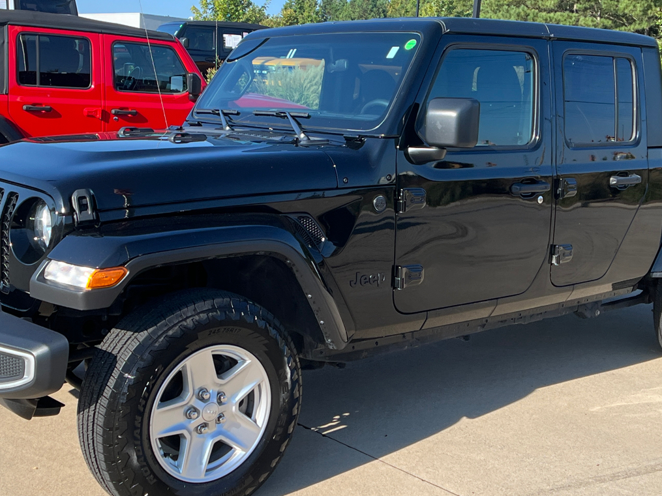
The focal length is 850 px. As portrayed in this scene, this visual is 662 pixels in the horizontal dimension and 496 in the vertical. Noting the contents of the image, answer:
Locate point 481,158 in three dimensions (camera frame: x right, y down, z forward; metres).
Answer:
(0.70, -0.41, 3.98)

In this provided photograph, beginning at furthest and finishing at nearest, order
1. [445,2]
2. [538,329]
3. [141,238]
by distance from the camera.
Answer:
1. [445,2]
2. [538,329]
3. [141,238]

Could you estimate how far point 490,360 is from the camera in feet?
17.3

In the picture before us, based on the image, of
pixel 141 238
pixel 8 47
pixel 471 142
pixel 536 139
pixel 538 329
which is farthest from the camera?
pixel 8 47

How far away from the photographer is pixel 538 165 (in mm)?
4217

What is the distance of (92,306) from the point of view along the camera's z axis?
2786 mm

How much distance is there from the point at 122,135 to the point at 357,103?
1.12m

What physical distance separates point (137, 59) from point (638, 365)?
19.8 feet

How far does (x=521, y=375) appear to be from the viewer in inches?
199

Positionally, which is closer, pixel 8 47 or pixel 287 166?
pixel 287 166

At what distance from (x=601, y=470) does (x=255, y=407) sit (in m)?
1.60

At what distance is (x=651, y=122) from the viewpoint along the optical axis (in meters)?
4.86

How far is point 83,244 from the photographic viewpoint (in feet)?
9.33

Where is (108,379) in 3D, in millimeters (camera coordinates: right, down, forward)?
(-767, 452, 2929)

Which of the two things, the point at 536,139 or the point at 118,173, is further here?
the point at 536,139

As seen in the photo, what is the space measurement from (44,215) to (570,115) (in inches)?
106

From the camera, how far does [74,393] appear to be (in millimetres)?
4251

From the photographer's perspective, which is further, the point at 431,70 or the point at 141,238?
the point at 431,70

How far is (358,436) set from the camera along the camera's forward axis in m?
4.06

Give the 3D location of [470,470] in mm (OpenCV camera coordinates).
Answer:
(609, 971, 3737)

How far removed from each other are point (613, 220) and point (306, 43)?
74.4 inches

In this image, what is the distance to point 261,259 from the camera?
3.34 meters

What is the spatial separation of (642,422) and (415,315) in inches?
57.1
